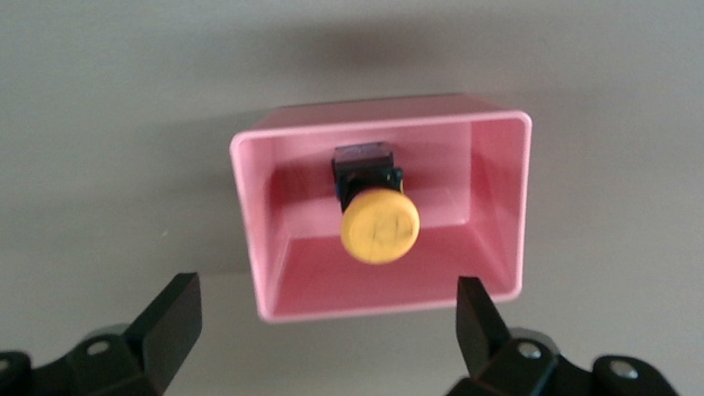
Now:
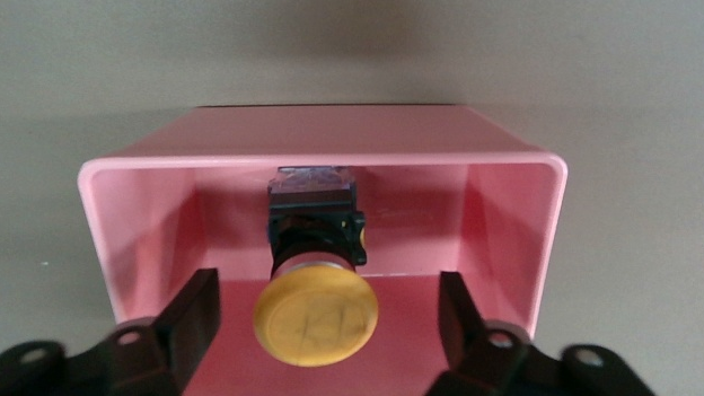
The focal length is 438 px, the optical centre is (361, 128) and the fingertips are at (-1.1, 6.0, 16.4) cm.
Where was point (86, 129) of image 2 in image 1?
[197, 129]
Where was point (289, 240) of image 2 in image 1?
[354, 187]
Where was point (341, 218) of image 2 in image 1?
[386, 172]
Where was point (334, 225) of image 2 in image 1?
[383, 177]
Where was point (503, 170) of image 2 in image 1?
[493, 133]
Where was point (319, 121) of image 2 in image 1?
[366, 108]
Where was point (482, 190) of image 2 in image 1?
[482, 154]
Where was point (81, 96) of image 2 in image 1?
[195, 105]
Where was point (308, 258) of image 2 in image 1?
[371, 189]
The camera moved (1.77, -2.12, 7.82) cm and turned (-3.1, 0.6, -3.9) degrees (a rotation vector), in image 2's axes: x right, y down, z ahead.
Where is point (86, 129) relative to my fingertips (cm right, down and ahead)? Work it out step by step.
In image 1: (197, 129)
Lens distortion: small
Without the rotation = (197, 129) rotated by (3.1, -0.6, 3.9) degrees = (193, 94)
Shift in x = 193 - 86 = 107 px
Pixels from centre = 193 - 361 = -168 px
Depth = (focal length * move right - pixels from centre * move ahead) / shift = (438 * 1.77 - (-168) * 7.82) / 107 = (775.26 - (-1313.76)) / 107 = 2089.02 / 107 = 19.5 cm
Right of the camera = (x - centre x) * depth / focal length = (86 - 361) * 19.5 / 438 = -12.2 cm
Down from the camera = (y - centre y) * depth / focal length = (129 - 128) * 19.5 / 438 = 0.0 cm
Offset = (right, down, depth) - fingertips = (-12.2, 0.0, 19.5) - (-1.1, 6.0, 16.4) = (-11.1, -6.0, 3.1) cm
Between the fingers? no
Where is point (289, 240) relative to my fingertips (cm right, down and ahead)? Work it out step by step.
In image 1: (354, 187)
Lens distortion: small
Without the rotation = (354, 187) rotated by (3.1, -0.6, 3.9) degrees = (346, 162)
Shift in y = 162 - 240 = -78 px
Pixels from centre = 162 - 128 = 34 px
Depth = (focal length * move down - pixels from centre * move ahead) / shift = (438 * (-2.12) - 34 * 7.82) / (-78) = (-928.56 - 265.88) / (-78) = -1194.44 / (-78) = 15.3 cm
Right of the camera = (x - centre x) * depth / focal length = (289 - 361) * 15.3 / 438 = -2.5 cm
Down from the camera = (y - centre y) * depth / focal length = (240 - 128) * 15.3 / 438 = 3.9 cm
Offset = (right, down, depth) - fingertips = (-2.5, 3.9, 15.3) - (-1.1, 6.0, 16.4) = (-1.4, -2.1, -1.1) cm
Between the fingers? no
